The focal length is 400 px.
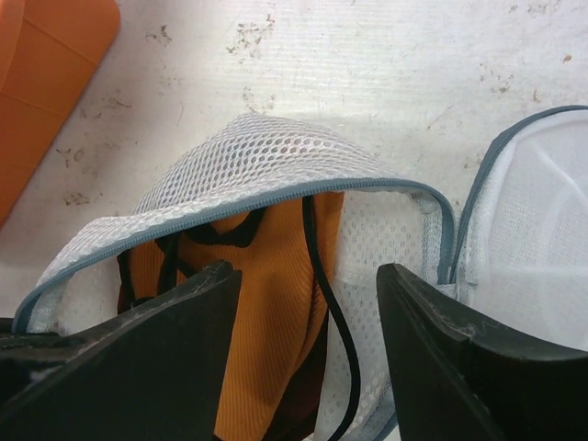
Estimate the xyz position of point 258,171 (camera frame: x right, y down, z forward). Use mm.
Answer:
(-12, -18, 145)

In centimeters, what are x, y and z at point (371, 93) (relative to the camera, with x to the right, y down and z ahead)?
(5.0, -8.2, 25.5)

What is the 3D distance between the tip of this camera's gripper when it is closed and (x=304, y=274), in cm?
2.6

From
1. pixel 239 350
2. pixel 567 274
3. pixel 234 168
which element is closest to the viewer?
pixel 234 168

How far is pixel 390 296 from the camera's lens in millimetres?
125

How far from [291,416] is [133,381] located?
131 mm

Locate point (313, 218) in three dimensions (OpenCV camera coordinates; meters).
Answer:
(0.009, -0.001, 0.176)

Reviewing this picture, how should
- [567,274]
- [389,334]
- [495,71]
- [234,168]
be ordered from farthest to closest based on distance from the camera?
1. [495,71]
2. [567,274]
3. [234,168]
4. [389,334]

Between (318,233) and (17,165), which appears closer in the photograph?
(318,233)

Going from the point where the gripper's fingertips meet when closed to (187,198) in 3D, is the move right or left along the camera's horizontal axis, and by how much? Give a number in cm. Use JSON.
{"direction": "left", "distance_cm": 4.3}

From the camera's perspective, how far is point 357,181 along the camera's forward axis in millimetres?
135

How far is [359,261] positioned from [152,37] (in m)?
0.23

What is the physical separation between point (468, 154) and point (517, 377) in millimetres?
216

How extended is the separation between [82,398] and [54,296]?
13.0cm

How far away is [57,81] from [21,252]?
131 millimetres

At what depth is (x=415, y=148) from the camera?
0.25 meters

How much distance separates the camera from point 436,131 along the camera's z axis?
0.24 metres

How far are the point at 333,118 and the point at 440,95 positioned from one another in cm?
6.9

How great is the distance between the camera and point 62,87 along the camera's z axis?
27.0 cm

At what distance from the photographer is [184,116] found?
28.3cm

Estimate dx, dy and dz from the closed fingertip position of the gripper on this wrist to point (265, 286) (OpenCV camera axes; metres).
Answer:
(-0.017, 0.011, 0.026)

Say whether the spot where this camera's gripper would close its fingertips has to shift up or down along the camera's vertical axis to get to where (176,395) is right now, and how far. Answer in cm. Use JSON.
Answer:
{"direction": "down", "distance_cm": 2.0}

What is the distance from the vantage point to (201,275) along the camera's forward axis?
0.412ft

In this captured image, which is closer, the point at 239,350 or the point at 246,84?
the point at 239,350

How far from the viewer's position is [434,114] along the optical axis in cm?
24.5

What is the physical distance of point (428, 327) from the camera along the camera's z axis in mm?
86

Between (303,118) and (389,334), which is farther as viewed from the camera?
(303,118)
